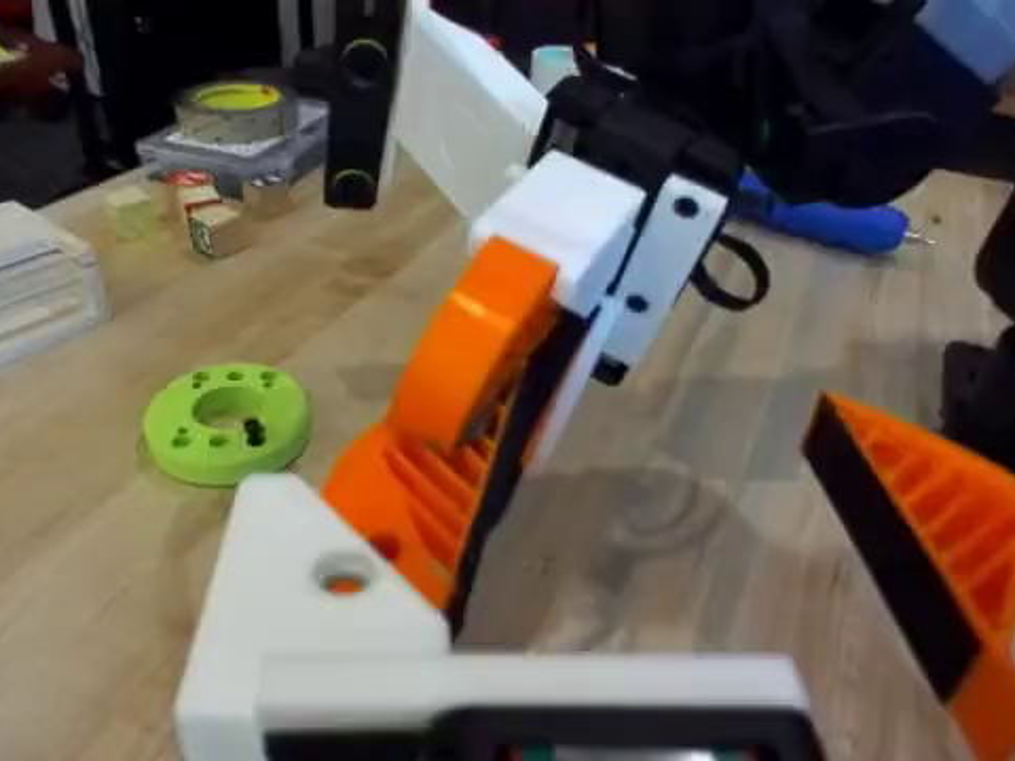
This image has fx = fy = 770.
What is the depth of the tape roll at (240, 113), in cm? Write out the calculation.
Physical span ≈ 10.8 cm
Edge pixels: (176, 112), (297, 112)
Apparent span = 297 - 176 = 121 px
Depth = focal length × physical span / apparent span = 770 × 10.8 / 121 = 68.7 cm
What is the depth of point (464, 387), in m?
0.18
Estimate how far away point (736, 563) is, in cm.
37.4
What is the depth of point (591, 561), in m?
0.37
